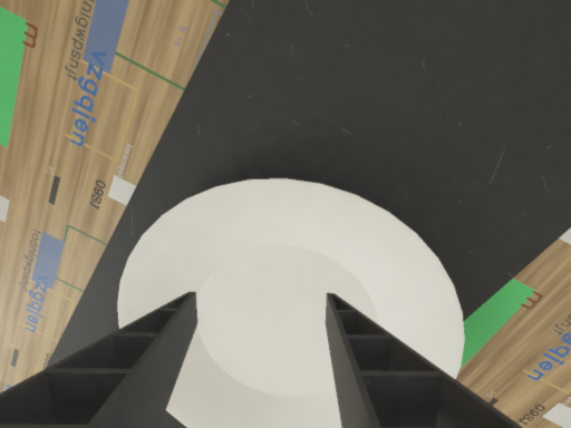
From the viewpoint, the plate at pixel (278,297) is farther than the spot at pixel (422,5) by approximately 6 centimeters.
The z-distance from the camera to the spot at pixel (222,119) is 19 centimeters.
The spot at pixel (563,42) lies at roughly 16 centimeters from the camera.
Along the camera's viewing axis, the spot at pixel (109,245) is 23 centimeters out.
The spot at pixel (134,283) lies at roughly 22 centimeters from the camera.
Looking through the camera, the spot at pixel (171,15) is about 18 centimeters away.
